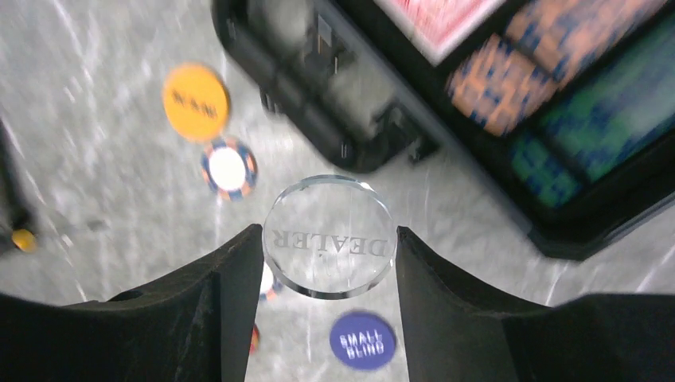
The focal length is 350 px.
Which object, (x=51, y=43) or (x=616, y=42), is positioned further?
(x=51, y=43)

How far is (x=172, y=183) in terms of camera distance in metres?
0.253

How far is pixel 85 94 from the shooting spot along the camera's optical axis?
251 mm

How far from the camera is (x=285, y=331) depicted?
264 mm

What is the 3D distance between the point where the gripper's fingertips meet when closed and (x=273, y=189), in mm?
100

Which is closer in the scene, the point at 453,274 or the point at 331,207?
the point at 453,274

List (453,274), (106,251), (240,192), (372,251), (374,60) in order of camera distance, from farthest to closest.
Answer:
1. (106,251)
2. (240,192)
3. (374,60)
4. (372,251)
5. (453,274)

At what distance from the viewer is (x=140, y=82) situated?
0.239 m

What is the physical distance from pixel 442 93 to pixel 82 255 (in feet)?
1.021

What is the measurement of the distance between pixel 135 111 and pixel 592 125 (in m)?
0.277

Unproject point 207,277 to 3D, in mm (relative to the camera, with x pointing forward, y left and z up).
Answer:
(87, 34, -22)

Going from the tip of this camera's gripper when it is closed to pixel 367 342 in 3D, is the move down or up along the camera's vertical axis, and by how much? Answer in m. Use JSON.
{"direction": "down", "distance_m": 0.092}

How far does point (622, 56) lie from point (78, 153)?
349 mm

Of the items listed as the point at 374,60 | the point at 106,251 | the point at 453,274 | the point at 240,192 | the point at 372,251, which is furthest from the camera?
the point at 106,251

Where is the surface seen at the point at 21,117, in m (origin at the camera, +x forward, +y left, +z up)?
(0.267, 0.251, 0.056)

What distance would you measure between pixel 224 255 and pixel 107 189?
0.220 m

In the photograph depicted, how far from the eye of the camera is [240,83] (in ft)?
0.738

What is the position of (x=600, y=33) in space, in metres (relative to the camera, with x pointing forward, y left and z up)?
(0.142, -0.107, 0.065)

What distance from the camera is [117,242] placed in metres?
0.277

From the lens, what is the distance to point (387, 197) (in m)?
0.223

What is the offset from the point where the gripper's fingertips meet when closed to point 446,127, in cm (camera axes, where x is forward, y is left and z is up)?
(1.0, -5.3, 4.7)

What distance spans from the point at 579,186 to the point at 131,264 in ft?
1.027

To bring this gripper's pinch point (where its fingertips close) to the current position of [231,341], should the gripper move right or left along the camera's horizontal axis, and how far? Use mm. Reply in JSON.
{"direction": "left", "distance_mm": 26}

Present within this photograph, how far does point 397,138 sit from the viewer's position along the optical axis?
0.574ft

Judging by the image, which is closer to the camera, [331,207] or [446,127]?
[331,207]

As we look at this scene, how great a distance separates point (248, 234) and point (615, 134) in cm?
15.9

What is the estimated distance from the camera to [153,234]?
0.267 metres
